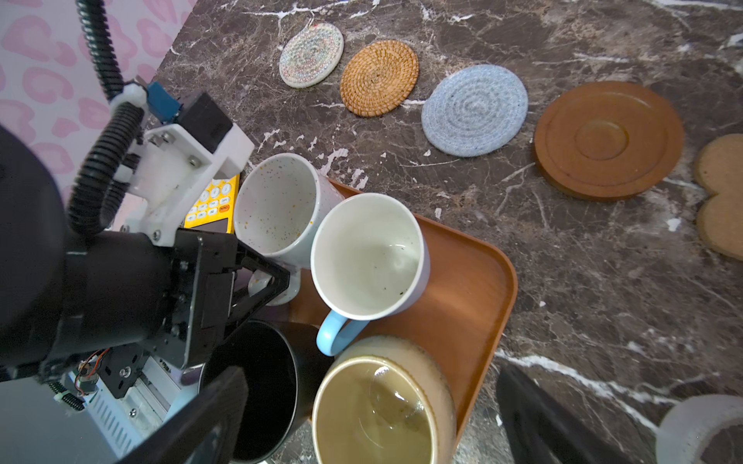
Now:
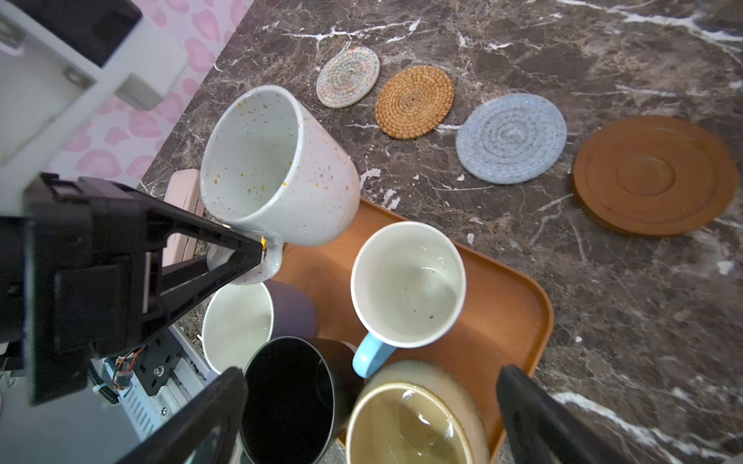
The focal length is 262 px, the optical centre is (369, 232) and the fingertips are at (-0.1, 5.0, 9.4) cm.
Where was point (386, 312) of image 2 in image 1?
[351, 290]
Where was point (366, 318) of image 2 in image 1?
[327, 295]
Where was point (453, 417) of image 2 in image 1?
[418, 387]
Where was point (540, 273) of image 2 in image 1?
[504, 242]
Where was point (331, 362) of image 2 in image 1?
[294, 343]
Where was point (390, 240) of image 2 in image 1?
[351, 214]
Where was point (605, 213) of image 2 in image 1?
[565, 179]
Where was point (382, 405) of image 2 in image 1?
[354, 383]
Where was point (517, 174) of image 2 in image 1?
[481, 146]
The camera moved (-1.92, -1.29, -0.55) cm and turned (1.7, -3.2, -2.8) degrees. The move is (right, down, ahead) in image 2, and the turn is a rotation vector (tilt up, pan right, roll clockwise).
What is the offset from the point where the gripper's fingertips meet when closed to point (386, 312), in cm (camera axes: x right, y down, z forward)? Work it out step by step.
Match in image 1: (351, 290)
Lens distortion: small
Without the rotation = (351, 290) rotated by (-1.7, 3.2, 2.8) degrees = (363, 297)
Parallax in x = 363 - 386 = -23 px
Pixels from centre = 363 - 369 = -6 px
Depth = (focal length × move right - pixels from centre × move ahead) / parallax = (262 × (-1.92) - (-6) × (-0.55)) / (-23) = (-503.04 - 3.3) / (-23) = -506.34 / (-23) = 22.0 cm
Right of the camera ≈ 1.4 cm
Down from the camera ≈ 6.4 cm
Offset = (right, down, depth) - fingertips = (1.4, 6.4, 22.0) - (-0.1, 5.0, 9.4) = (1.5, 1.4, 12.6) cm
Between the fingers? no
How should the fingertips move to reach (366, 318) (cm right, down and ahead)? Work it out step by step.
Match in image 1: (327, 295)
Lens distortion: small
Without the rotation = (327, 295) rotated by (-1.7, 3.2, 2.8) degrees = (338, 301)
Parallax in x = 338 - 366 = -28 px
Pixels from centre = 338 - 369 = -31 px
Depth = (focal length × move right - pixels from centre × move ahead) / parallax = (262 × (-1.92) - (-31) × (-0.55)) / (-28) = (-503.04 - 17.05) / (-28) = -520.09 / (-28) = 18.6 cm
Right of the camera ≈ -0.2 cm
Down from the camera ≈ 5.8 cm
Offset = (right, down, depth) - fingertips = (-0.2, 5.8, 18.6) - (-0.1, 5.0, 9.4) = (-0.1, 0.8, 9.2) cm
Between the fingers? no
